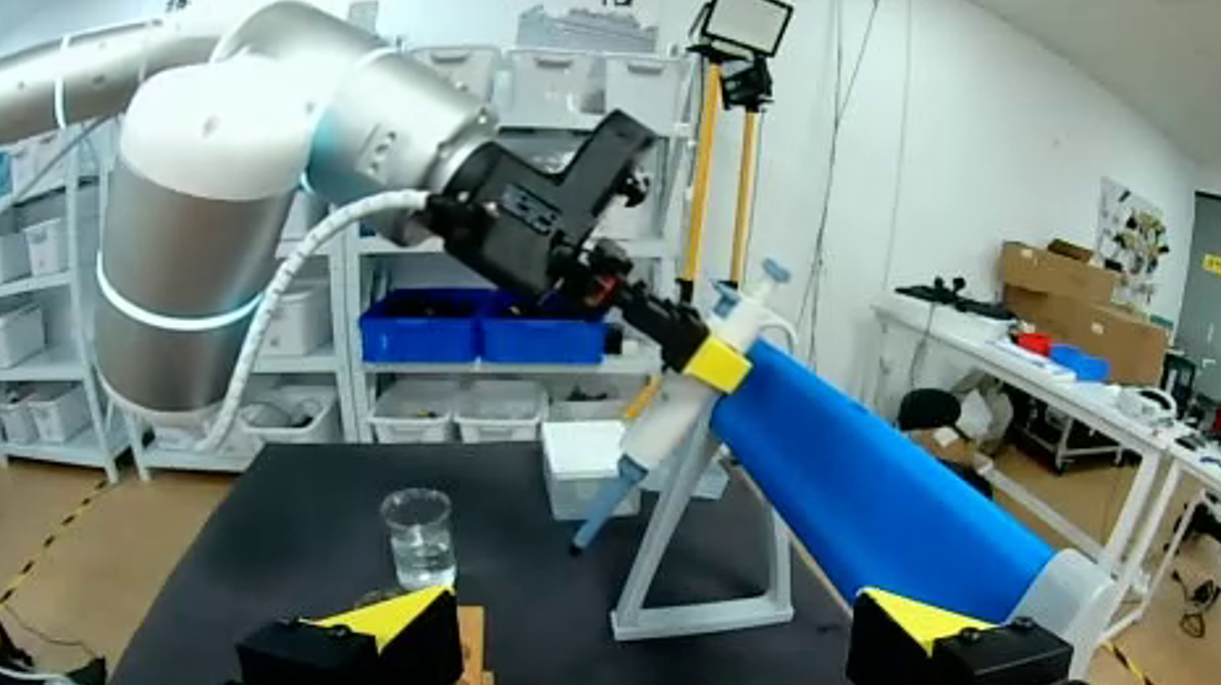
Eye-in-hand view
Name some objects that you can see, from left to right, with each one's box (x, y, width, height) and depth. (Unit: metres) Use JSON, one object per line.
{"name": "white storage bin", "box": [239, 388, 102, 56], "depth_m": 1.812}
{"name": "white storage bin", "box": [260, 283, 71, 74], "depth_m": 1.648}
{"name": "blue storage bin", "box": [360, 289, 136, 73], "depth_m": 1.698}
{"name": "white storage bin", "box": [370, 378, 90, 66], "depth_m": 1.963}
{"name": "white storage bin", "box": [412, 45, 90, 57], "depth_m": 1.477}
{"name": "white storage bin", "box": [454, 381, 95, 63], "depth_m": 2.036}
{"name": "blue storage bin", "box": [481, 297, 126, 68], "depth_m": 1.779}
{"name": "white storage bin", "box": [541, 420, 100, 102], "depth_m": 0.620}
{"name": "white storage bin", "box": [604, 55, 84, 81], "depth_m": 1.640}
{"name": "white stand", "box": [612, 417, 181, 223], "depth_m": 0.442}
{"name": "blue cylinder", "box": [712, 341, 341, 281], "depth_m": 0.211}
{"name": "white table", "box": [874, 297, 310, 307], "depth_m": 1.862}
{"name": "cardboard box", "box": [1000, 241, 119, 63], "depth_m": 2.568}
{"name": "cardboard box", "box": [1006, 286, 162, 100], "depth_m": 2.275}

